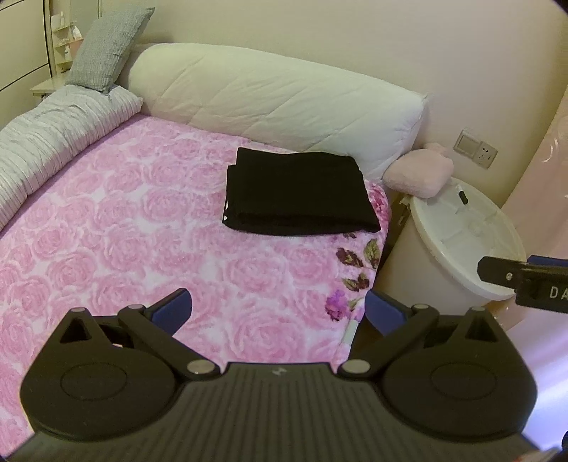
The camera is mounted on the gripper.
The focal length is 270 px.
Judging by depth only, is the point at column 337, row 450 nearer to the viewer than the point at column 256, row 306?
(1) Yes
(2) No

1

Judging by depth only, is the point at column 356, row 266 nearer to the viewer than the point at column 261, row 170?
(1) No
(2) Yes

2

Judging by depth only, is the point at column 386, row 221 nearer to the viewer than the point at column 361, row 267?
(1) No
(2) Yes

1

